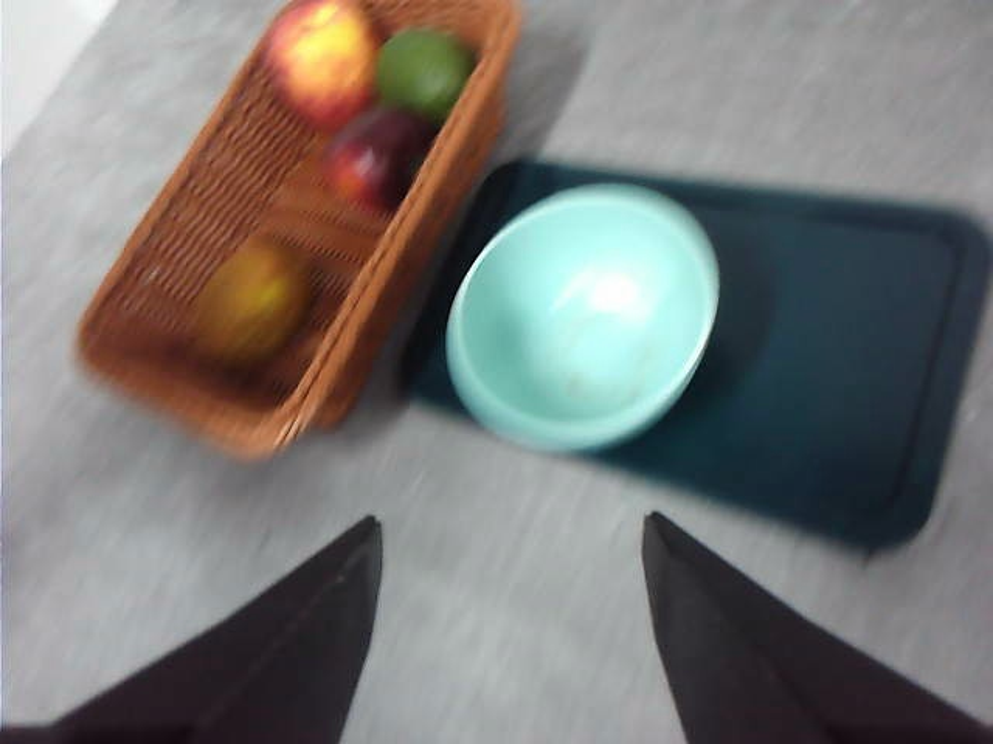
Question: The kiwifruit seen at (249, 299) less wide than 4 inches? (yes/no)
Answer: Yes

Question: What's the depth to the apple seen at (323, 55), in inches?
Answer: About 17.2 inches.

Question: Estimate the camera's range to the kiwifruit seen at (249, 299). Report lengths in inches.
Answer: Somewhere near 15.8 inches.

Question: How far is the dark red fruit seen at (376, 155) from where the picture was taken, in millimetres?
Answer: I'd estimate 394 millimetres.

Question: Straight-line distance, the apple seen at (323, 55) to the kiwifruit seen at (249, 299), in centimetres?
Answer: 16.3 centimetres

